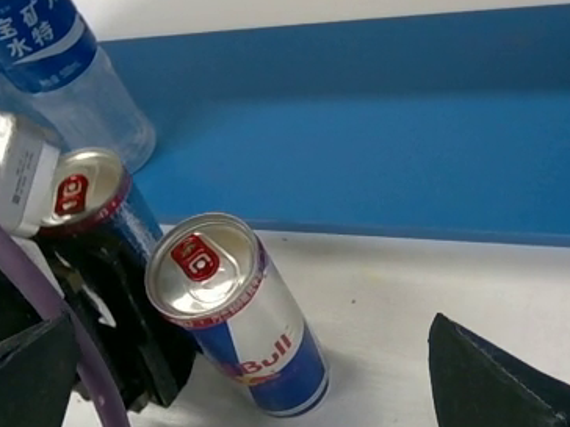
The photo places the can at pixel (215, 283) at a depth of 25 cm.
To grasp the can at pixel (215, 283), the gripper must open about 5 cm.
